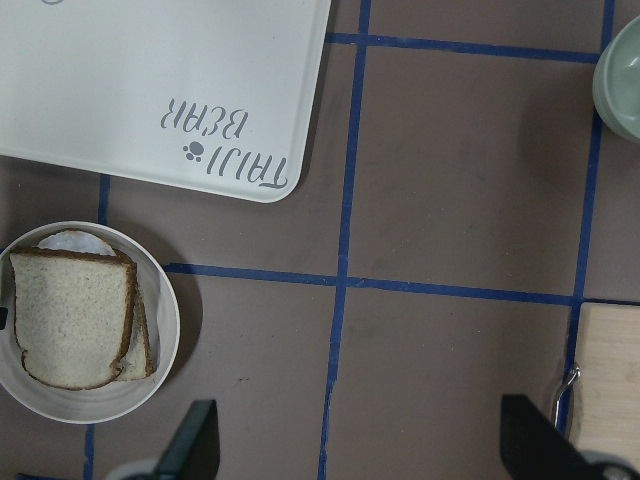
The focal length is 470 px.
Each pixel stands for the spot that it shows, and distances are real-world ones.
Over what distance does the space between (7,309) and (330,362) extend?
12.97 inches

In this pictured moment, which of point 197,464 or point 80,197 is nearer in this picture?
point 197,464

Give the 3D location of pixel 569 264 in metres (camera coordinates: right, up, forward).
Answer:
(0.246, -0.024, 0.463)

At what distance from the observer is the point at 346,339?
472 millimetres

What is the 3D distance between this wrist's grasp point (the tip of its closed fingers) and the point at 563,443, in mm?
67

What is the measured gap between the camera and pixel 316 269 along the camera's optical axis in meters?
0.468

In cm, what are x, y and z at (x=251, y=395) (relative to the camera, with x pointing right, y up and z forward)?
(-7.2, -16.0, 47.7)

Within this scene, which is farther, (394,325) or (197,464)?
(394,325)

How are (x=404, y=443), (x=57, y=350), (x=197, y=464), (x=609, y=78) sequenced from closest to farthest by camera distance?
1. (x=197, y=464)
2. (x=609, y=78)
3. (x=57, y=350)
4. (x=404, y=443)

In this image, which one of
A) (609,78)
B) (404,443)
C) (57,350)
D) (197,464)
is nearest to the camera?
(197,464)

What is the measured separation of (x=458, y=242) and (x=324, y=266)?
13.6 centimetres

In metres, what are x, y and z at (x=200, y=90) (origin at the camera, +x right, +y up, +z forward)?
(-0.119, 0.147, 0.457)

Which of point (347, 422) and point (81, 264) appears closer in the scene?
point (81, 264)

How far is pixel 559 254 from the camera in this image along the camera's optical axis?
46.2cm

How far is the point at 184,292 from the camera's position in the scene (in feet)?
1.553

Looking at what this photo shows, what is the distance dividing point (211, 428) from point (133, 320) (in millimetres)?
355

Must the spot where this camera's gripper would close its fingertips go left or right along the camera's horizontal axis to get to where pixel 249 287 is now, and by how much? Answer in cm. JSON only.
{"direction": "left", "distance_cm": 8.5}

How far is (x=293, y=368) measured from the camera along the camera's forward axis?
0.474 meters

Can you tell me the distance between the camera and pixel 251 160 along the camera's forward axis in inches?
18.13

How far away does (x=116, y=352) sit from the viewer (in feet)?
1.454

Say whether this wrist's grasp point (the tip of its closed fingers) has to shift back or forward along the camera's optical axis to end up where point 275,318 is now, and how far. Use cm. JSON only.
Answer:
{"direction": "forward", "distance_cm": 31.2}

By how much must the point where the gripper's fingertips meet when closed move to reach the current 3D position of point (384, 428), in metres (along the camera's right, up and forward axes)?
(0.052, -0.135, 0.316)

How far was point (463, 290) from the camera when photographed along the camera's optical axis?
466 millimetres

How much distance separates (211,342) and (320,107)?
26.1 centimetres

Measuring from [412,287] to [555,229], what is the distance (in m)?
0.152

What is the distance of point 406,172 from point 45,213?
1.203 feet

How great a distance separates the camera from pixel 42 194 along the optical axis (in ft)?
1.539
